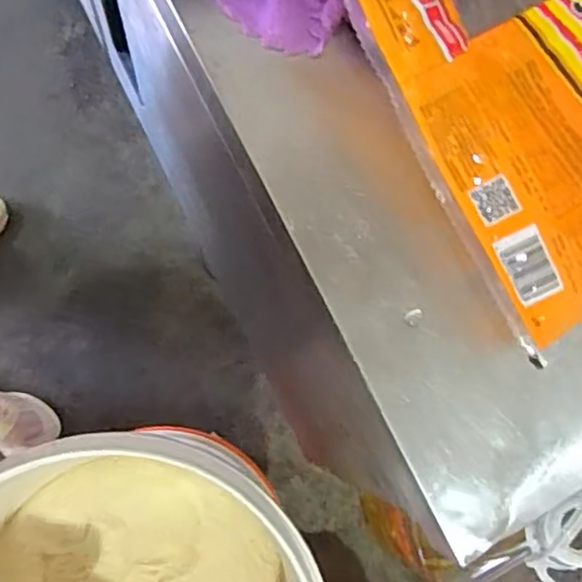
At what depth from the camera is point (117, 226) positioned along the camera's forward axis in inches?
47.64

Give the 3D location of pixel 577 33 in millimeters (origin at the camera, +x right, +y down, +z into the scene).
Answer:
(185, -166, 412)

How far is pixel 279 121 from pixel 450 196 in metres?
0.140

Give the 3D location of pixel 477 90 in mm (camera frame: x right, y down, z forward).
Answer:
(111, -120, 384)

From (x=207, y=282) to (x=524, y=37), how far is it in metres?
0.863

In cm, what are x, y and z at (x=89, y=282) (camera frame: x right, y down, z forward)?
(-36.0, -1.8, 119.1)

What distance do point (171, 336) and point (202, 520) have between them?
1.993 feet

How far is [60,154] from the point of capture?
1221 mm

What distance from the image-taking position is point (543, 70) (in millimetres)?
412

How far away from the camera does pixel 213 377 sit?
1191 millimetres

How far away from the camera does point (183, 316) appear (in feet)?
3.924

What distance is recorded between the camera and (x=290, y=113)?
0.450 metres

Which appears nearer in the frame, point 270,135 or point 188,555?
point 270,135

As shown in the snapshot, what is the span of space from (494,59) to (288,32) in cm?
13.3

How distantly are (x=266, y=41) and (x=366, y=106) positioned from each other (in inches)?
3.11

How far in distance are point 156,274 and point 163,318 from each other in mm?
82

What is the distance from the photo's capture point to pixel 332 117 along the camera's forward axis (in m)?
0.439

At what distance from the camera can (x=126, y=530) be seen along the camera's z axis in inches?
24.01

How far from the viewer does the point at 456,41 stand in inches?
15.09
